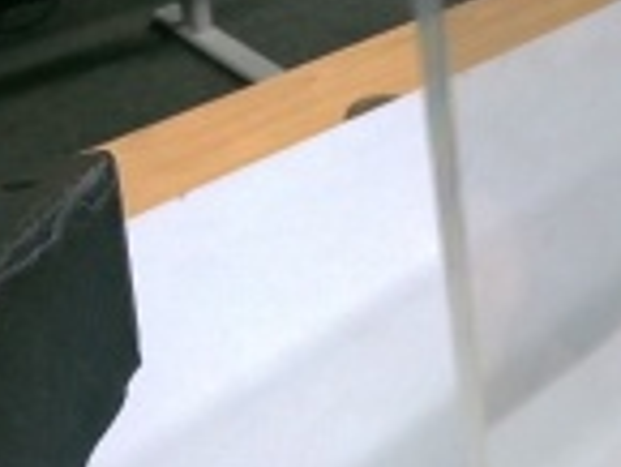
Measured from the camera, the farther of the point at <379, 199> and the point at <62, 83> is the point at <62, 83>.
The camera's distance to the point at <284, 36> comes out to 2.066 m.
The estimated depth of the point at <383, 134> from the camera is 0.527 m.
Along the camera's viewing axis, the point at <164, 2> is 2.278 m out.
